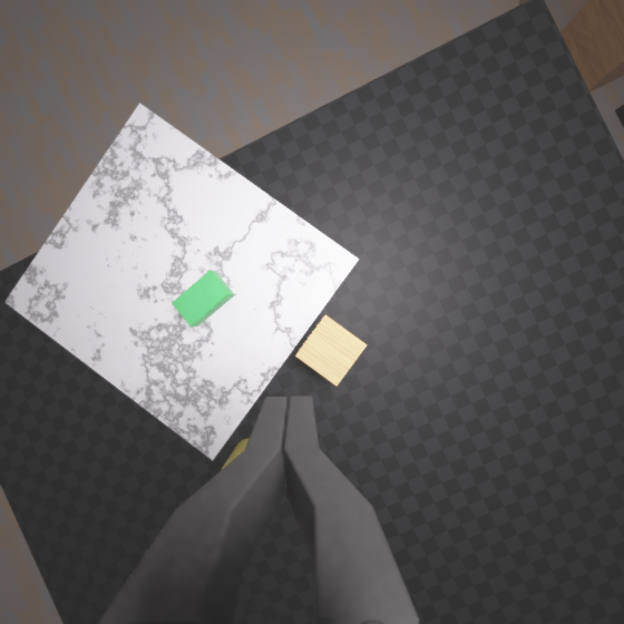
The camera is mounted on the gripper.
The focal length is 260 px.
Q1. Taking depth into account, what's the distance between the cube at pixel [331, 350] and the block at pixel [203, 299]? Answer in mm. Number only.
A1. 183

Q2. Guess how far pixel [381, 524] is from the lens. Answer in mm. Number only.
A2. 356

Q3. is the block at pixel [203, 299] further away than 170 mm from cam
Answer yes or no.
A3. Yes

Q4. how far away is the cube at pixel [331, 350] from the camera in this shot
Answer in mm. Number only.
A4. 298

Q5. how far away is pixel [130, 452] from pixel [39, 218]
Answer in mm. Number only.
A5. 1582

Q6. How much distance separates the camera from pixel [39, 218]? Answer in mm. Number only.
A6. 1286

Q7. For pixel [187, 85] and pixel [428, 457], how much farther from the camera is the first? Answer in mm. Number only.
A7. 896

